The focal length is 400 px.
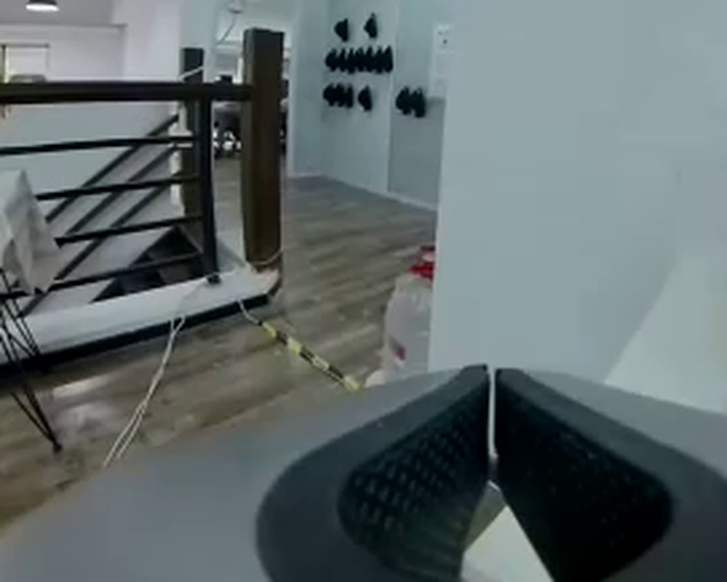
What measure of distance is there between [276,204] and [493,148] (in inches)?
57.00

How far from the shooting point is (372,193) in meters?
4.329

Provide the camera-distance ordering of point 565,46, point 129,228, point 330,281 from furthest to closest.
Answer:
point 330,281 > point 129,228 > point 565,46

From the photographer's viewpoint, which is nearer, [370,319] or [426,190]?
[370,319]

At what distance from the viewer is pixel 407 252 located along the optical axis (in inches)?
111.47

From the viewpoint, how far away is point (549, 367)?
872 mm

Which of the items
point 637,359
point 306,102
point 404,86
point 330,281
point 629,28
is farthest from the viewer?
point 306,102

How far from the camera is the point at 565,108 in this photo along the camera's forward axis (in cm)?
63.7

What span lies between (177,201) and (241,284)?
1508 millimetres

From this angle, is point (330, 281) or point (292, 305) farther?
point (330, 281)

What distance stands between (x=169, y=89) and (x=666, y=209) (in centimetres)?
183.1

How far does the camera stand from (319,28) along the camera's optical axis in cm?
414.5

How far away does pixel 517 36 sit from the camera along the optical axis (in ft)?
2.170

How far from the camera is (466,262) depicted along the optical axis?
0.966m

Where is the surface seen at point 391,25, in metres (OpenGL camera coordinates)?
(0.149, 2.598, -3.466)

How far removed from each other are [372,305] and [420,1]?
2.896 metres

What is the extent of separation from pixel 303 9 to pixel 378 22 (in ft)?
3.380

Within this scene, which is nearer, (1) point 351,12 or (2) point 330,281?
(2) point 330,281

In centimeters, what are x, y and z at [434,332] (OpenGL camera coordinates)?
(19.0, -11.8, -114.1)

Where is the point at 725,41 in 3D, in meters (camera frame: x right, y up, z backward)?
(0.549, 0.363, -0.372)

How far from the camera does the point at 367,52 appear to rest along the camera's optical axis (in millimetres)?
3833

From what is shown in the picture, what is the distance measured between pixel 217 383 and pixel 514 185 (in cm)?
132.3

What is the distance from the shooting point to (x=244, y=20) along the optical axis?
382.6 centimetres
